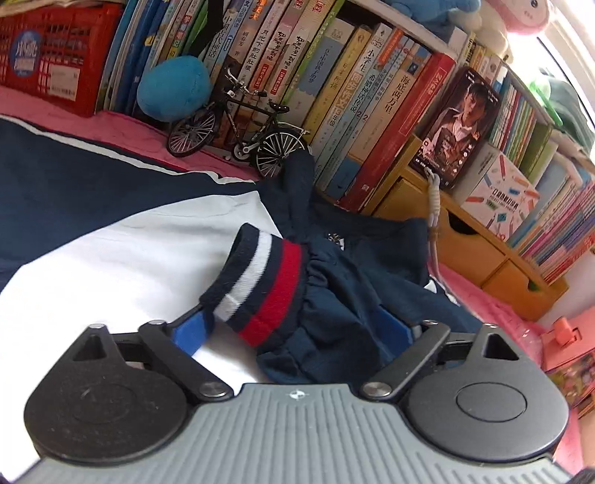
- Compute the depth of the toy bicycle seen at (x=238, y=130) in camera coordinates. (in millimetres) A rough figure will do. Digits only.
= 288
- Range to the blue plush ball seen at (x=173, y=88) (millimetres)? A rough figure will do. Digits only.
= 216
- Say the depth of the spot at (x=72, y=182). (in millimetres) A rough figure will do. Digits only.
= 150
